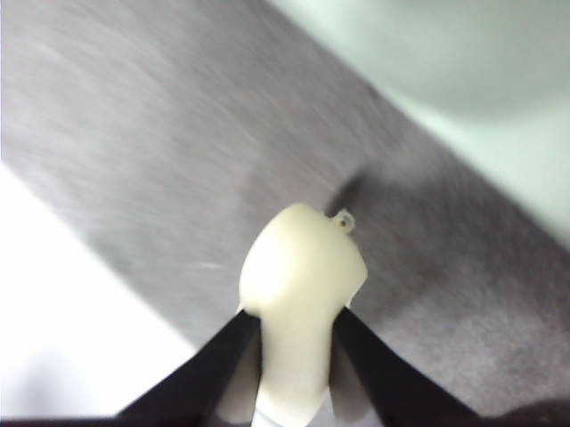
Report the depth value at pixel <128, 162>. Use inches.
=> Its depth is about 7.3 in.
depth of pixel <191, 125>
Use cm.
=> Close to 17.1 cm.
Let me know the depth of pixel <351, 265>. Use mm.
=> Roughly 109 mm from the viewpoint.
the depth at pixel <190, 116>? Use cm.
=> 17.0 cm from the camera.
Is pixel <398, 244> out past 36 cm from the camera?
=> Nope
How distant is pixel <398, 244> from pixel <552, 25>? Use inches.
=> Roughly 3.3 in in a straight line.
